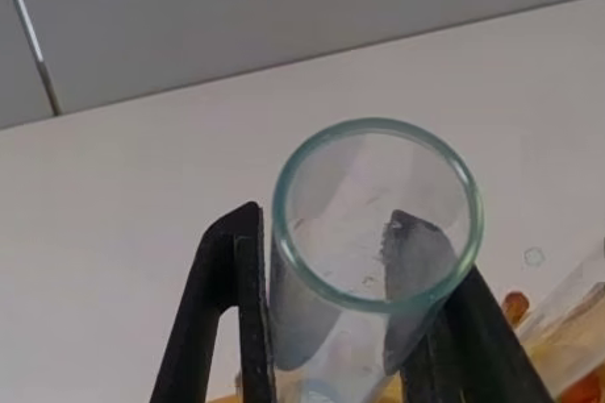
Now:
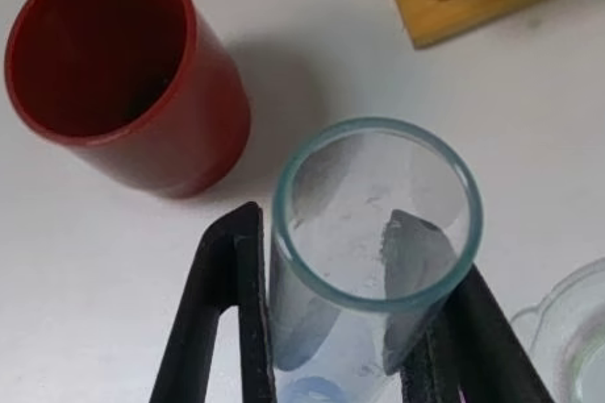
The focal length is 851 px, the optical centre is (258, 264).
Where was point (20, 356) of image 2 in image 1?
out of view
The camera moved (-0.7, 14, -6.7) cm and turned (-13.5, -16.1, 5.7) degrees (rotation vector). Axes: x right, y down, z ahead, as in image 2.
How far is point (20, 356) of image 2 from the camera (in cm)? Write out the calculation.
Same point in image 1: out of view, so can't triangulate
Depth by eye ≈ 41.3 cm
